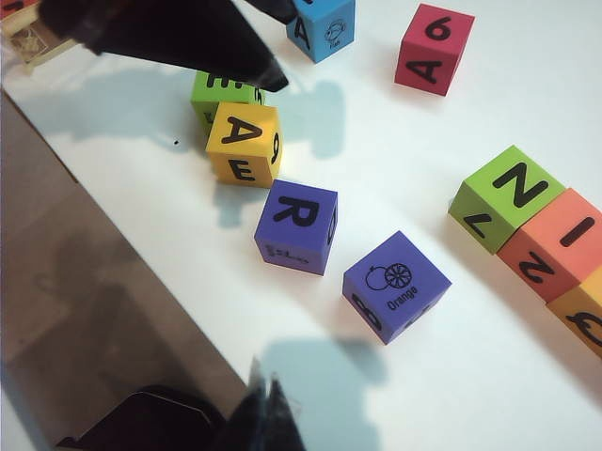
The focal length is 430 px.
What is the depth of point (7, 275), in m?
1.192
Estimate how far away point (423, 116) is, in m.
0.404
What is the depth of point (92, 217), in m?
1.243
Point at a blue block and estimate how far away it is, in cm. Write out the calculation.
Pixel: (324, 26)
Opposite edges: (286, 31), (355, 31)
Size in pixels = 355 − 286 = 69 px
Actual size ≈ 7.1 cm
Depth = focal length × actual size / size in pixels = 430 × 7.1 / 69 = 44.2 cm
